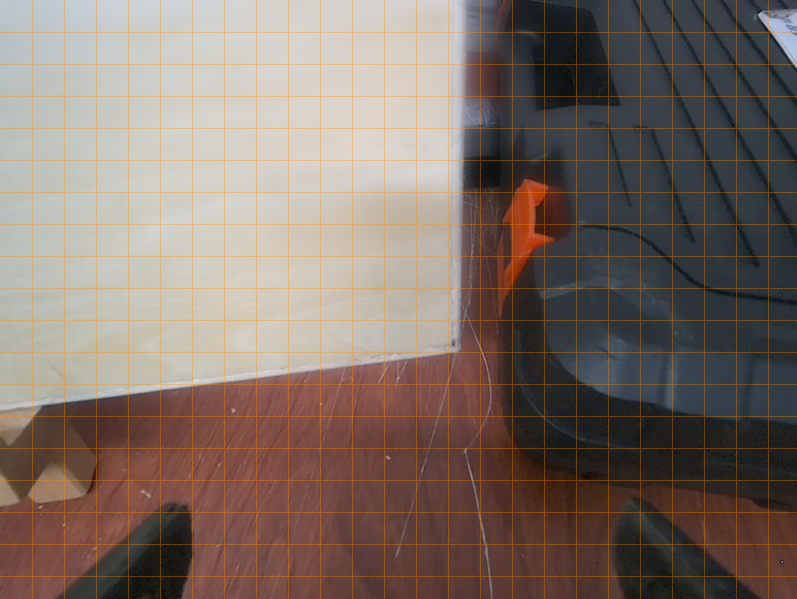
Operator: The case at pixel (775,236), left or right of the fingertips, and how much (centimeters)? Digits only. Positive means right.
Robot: +11.5
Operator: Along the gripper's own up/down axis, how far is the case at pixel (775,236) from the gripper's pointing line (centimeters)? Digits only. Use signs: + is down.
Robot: -3.9
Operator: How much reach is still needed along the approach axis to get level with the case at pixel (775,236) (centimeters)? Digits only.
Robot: 6.5
